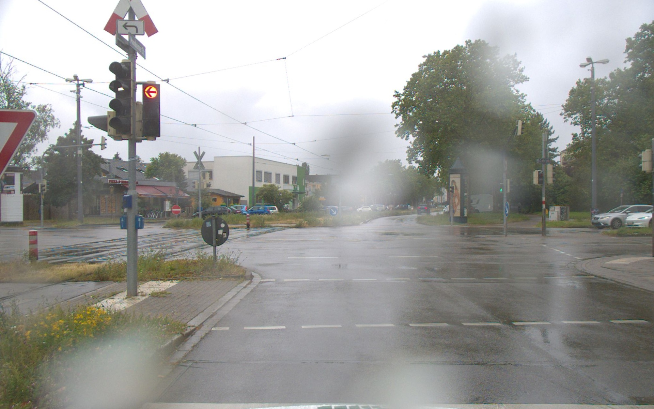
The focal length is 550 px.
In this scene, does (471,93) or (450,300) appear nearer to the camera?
(450,300)

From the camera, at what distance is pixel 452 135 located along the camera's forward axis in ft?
162

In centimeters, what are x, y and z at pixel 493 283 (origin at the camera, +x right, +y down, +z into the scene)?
(313, 151, 1065)

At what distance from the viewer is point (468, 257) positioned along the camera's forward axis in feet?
49.7

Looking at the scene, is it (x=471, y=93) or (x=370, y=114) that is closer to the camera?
(x=370, y=114)

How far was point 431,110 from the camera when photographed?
5131cm

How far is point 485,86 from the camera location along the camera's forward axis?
5031cm

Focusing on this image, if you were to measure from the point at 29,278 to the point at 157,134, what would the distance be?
4.49m

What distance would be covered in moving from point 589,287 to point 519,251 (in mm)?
7036

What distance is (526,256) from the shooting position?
16.0 metres

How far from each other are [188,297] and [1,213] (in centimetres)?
4961

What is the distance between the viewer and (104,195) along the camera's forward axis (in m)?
59.6

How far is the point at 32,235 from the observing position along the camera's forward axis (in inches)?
529

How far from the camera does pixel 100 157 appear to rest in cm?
5114

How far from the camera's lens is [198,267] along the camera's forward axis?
1112cm

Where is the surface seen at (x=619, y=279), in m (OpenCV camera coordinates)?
(5.82, 1.51, 11.17)

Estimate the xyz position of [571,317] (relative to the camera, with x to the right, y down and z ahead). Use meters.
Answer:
(3.25, 1.50, 7.50)

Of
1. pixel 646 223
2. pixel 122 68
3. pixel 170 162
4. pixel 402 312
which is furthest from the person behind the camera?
pixel 170 162

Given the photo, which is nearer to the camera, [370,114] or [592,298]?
[592,298]

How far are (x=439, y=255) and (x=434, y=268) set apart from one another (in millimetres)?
3290

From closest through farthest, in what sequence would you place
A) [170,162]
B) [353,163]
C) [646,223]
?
[646,223] → [353,163] → [170,162]

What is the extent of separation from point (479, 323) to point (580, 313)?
1.77 m

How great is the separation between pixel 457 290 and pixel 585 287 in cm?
256
